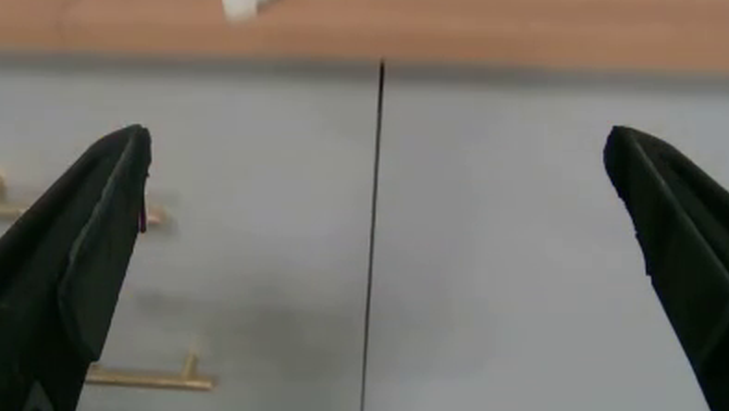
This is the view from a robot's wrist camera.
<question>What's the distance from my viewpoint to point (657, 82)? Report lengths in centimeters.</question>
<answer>around 31.0 cm</answer>
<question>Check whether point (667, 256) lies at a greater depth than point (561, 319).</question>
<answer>no</answer>
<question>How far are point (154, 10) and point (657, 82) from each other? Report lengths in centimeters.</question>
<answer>around 25.5 cm</answer>
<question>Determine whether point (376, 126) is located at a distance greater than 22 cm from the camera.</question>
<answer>yes</answer>
